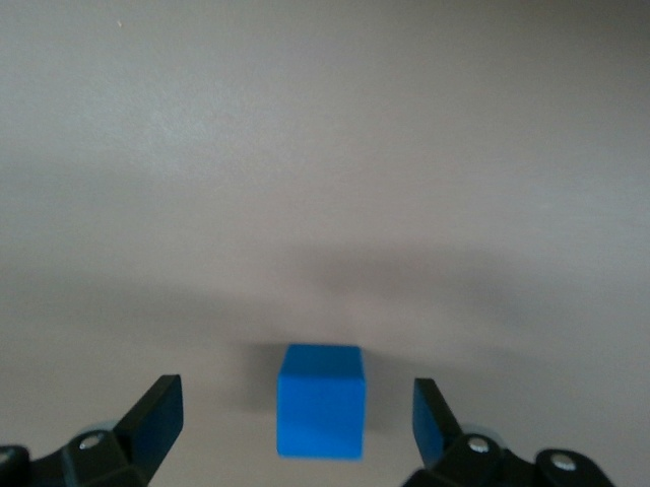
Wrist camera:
1. Planning a pinch grasp on the blue block @ 320,402: how wide is it? Roughly is fine.
about 50 mm
